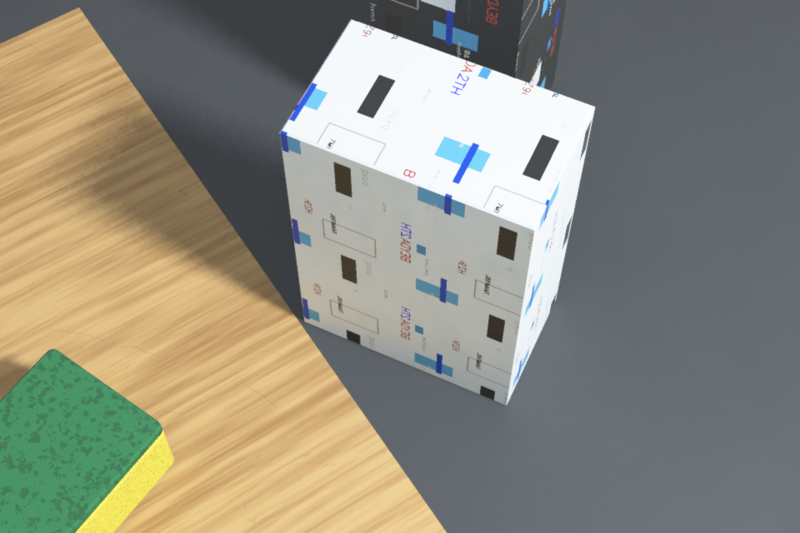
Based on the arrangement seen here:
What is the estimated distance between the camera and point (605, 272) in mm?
645

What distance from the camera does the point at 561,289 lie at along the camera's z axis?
2.101 feet

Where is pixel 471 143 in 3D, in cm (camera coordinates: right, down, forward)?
(2.6, -4.6, 49.8)

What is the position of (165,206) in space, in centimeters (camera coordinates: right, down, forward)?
(-11.6, -2.9, 66.4)

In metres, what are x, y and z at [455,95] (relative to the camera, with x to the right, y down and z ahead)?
(0.021, -0.065, 0.509)

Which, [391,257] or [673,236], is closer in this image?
[391,257]

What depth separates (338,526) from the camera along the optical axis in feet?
1.904

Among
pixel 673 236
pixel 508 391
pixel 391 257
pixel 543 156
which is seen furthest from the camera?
pixel 673 236

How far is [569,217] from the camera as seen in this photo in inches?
22.24

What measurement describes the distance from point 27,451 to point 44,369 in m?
0.038

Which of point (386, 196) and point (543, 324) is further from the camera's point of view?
point (543, 324)

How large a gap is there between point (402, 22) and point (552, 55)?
0.326ft

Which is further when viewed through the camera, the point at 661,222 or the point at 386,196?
the point at 661,222

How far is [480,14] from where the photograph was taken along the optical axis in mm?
575

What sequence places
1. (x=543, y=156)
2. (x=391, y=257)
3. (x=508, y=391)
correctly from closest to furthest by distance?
1. (x=543, y=156)
2. (x=391, y=257)
3. (x=508, y=391)

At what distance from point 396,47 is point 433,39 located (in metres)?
0.085

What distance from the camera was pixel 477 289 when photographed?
1.747 feet

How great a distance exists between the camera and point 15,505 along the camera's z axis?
544 mm

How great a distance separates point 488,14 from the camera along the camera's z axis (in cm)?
57.3

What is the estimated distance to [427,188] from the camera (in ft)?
1.602

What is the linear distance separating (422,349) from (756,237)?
0.591ft

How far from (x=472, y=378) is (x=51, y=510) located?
190mm

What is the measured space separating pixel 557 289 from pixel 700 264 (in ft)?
0.233
